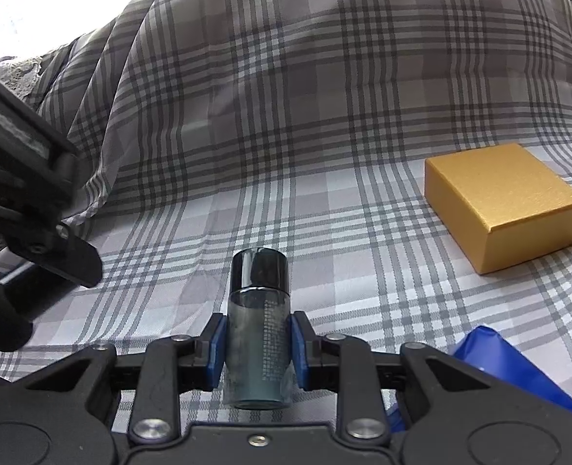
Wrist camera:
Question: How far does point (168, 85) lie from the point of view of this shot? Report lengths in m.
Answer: ~0.292 m

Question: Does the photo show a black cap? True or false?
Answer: True

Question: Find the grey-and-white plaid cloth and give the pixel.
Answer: (306, 139)

